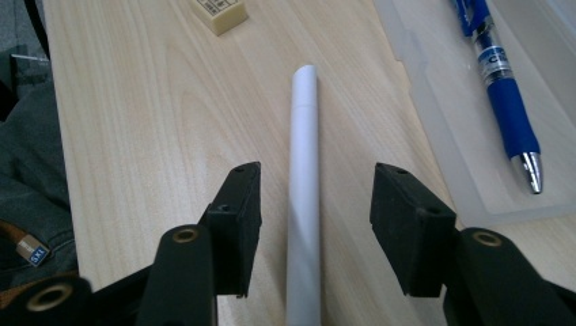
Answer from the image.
Please determine whether the spot at pixel [349, 275] is closer to the camera than the spot at pixel [185, 182]. True or false? -> True
I need to know if the spot at pixel [212, 276] is closer than 8 centimeters to the camera. True or false? -> True
hey which is further back, the spot at pixel [110, 275] or the spot at pixel [67, 197] -> spot at pixel [67, 197]
Depth check: is the spot at pixel [171, 63] in front of the spot at pixel [69, 247] from the camera's point of view? True or false? -> True
